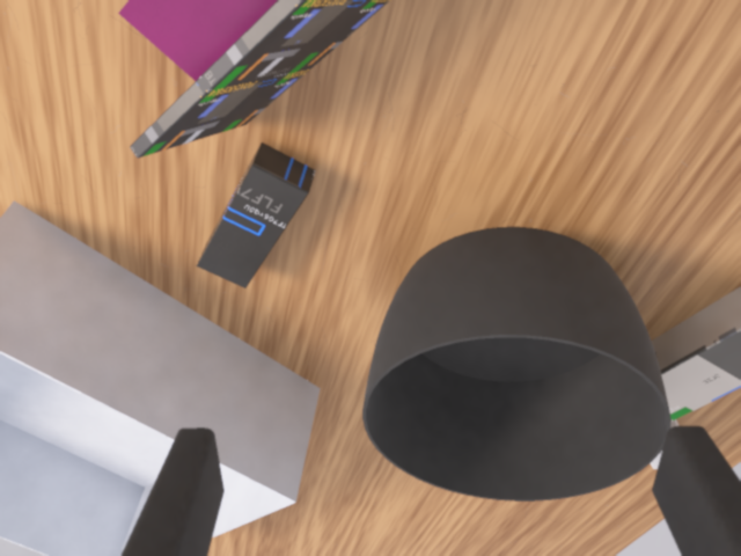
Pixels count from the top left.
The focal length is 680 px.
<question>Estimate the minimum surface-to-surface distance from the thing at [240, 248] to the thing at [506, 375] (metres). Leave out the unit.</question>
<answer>0.08</answer>
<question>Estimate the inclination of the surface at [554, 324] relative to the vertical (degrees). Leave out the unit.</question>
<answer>0</answer>
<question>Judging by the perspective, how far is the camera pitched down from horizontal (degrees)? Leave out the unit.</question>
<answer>44</answer>
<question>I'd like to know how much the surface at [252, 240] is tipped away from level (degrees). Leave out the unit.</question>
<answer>0</answer>
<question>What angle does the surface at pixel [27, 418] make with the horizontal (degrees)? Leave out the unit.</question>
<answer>0</answer>
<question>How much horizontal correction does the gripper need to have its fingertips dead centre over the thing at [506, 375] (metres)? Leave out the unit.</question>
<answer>0.24</answer>
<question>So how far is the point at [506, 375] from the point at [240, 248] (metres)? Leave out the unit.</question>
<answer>0.22</answer>
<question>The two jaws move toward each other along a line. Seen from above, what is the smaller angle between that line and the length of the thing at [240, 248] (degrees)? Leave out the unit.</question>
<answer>59</answer>
